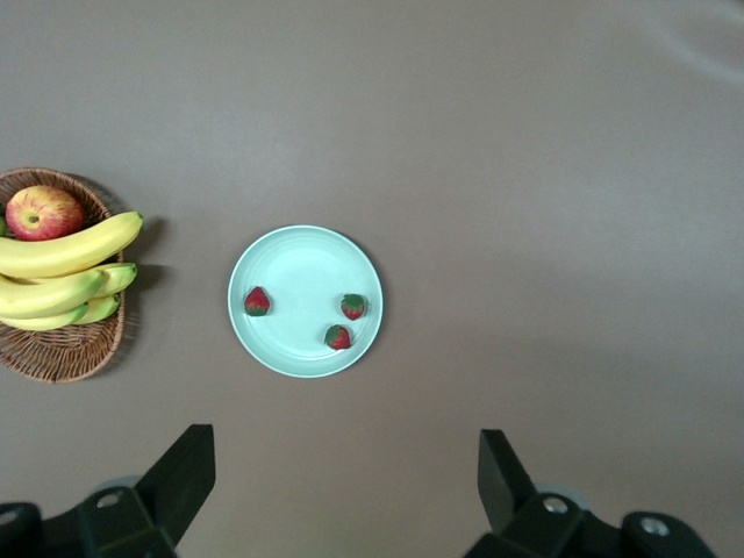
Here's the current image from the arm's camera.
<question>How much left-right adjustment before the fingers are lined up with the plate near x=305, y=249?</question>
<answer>left 8.2 centimeters</answer>
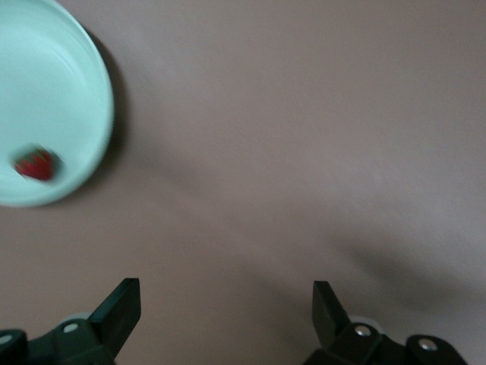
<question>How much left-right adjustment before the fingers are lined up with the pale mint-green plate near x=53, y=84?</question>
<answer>left 17.9 centimeters</answer>
